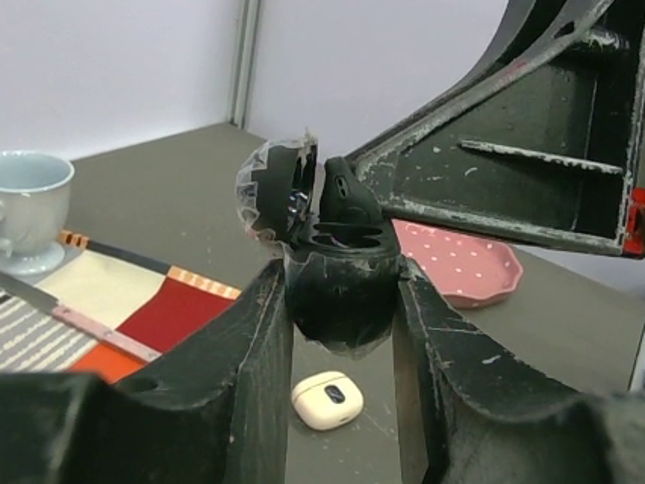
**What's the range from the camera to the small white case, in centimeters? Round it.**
45 cm

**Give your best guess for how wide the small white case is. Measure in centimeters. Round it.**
5 cm

